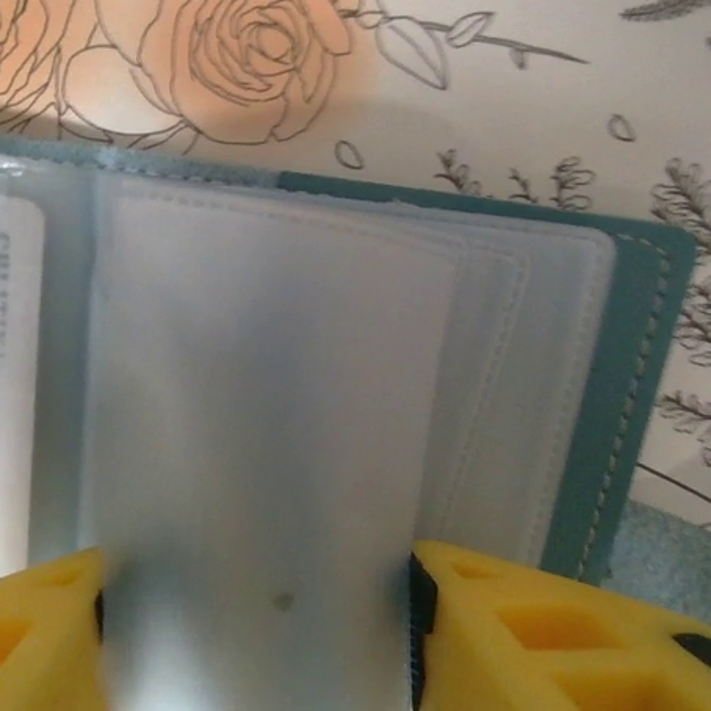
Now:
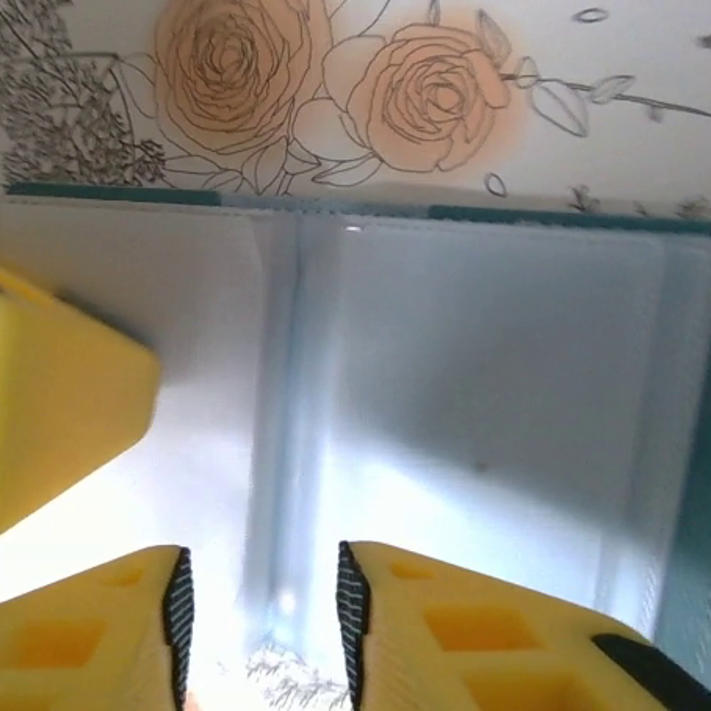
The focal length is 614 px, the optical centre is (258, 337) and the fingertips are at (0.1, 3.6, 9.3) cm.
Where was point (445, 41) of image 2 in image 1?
out of view
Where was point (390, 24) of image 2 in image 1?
out of view
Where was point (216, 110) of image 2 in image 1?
out of view
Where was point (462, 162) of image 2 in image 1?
[303, 127]
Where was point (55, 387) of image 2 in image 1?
out of view
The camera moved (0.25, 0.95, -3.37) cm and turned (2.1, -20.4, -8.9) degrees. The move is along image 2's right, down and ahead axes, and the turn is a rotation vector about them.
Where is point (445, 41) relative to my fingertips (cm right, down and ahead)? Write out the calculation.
Same point in image 1: out of view, so can't triangulate
Depth ≈ 10.9 cm
Right of the camera = (x - centre x) * depth / focal length = (445 - 258) * 10.9 / 614 = 3.3 cm
Down from the camera = (y - centre y) * depth / focal length = (41 - 337) * 10.9 / 614 = -5.3 cm
From the fingertips = (right, down, depth) - fingertips = (3.3, -5.3, 10.9) - (0.1, 3.6, 9.3) = (3.2, -8.9, 1.6) cm
Between the fingers? no
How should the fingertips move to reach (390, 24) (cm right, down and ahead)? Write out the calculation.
Same point in image 1: out of view, so can't triangulate
Depth ≈ 11.2 cm
Right of the camera = (x - centre x) * depth / focal length = (390 - 258) * 11.2 / 614 = 2.4 cm
Down from the camera = (y - centre y) * depth / focal length = (24 - 337) * 11.2 / 614 = -5.7 cm
From the fingertips = (right, down, depth) - fingertips = (2.4, -5.7, 11.2) - (0.1, 3.6, 9.3) = (2.3, -9.3, 1.9) cm
Between the fingers? no
